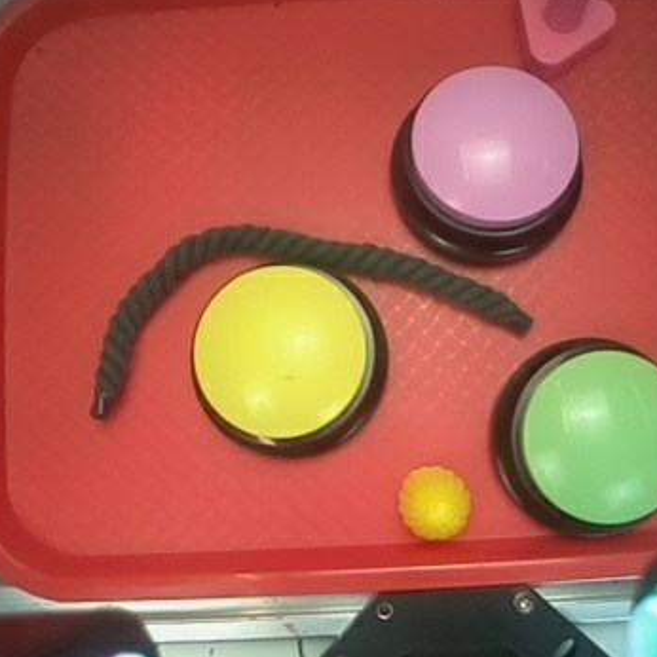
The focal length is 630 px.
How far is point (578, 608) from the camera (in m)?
0.274
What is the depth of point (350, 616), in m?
0.281
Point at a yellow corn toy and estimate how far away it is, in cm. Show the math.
Pixel: (435, 500)
Edges: (434, 466), (434, 540)
Size in pixels = 540 - 466 = 74 px
Actual size ≈ 3.2 cm
Distance = focal length · actual size / size in pixels = 630 · 3.2 / 74 = 27.2 cm
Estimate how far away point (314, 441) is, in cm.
26.3
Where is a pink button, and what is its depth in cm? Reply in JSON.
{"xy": [496, 152], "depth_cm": 26.2}
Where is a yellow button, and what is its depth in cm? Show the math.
Pixel: (287, 354)
Edges: (219, 414), (345, 288)
Size in pixels = √((345 - 219)² + (414 - 288)²) = 178 px
Actual size ≈ 7.2 cm
Distance = focal length · actual size / size in pixels = 630 · 7.2 / 178 = 25.5 cm
